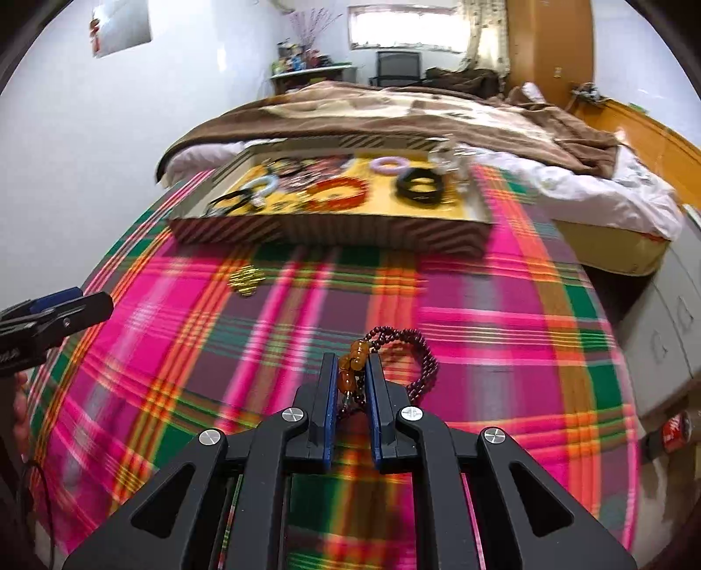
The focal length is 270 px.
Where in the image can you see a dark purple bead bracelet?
[416, 355]

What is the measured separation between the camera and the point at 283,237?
0.755 feet

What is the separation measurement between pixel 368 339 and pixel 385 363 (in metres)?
0.018

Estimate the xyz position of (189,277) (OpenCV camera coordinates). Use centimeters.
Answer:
(-14.8, -1.6, 21.9)

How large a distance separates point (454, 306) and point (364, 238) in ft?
0.292

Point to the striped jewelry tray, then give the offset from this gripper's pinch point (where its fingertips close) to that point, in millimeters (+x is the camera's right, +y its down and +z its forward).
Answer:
(333, 230), offset (-13, -88, 84)

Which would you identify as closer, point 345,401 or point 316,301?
point 345,401

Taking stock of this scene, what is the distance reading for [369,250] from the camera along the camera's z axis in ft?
0.726

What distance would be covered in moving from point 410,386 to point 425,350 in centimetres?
2.6

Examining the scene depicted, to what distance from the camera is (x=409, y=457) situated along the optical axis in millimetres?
63

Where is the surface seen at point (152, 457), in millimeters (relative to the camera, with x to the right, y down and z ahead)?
(-122, 101, 111)

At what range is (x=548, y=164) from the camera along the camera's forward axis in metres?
0.543

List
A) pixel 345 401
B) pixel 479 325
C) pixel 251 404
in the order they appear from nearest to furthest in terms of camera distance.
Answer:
pixel 345 401 → pixel 251 404 → pixel 479 325

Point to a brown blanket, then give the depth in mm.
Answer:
[394, 113], 799 mm

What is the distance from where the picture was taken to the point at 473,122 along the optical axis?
0.788 meters

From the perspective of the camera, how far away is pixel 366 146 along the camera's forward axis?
1.183 ft

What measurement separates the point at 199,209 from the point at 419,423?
33.6cm

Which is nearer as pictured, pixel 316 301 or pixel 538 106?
pixel 316 301

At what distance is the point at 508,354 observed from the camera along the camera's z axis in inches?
5.78

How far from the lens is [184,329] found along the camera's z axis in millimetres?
179
